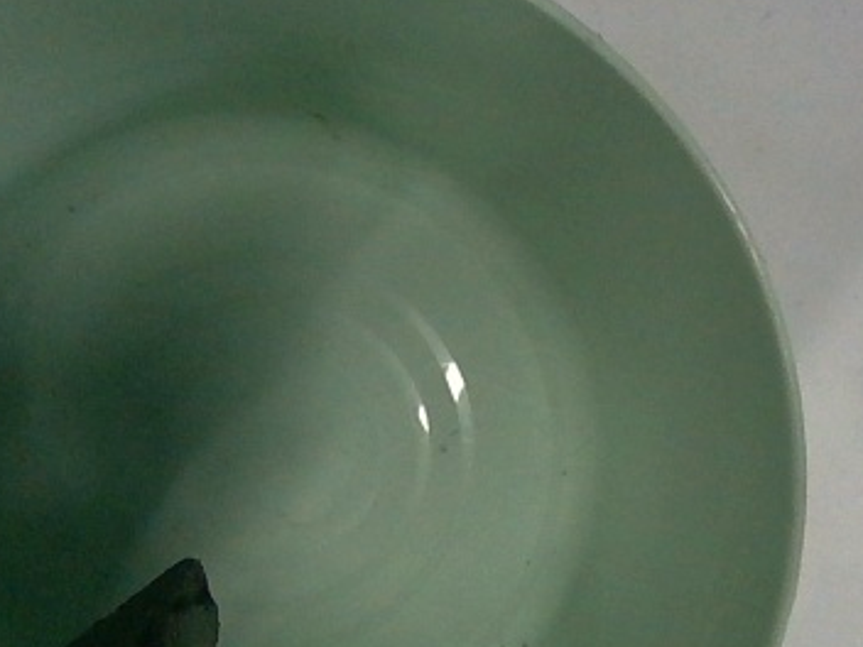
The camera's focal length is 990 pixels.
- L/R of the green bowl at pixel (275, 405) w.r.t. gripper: Left.
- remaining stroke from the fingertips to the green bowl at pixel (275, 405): 4.4cm.
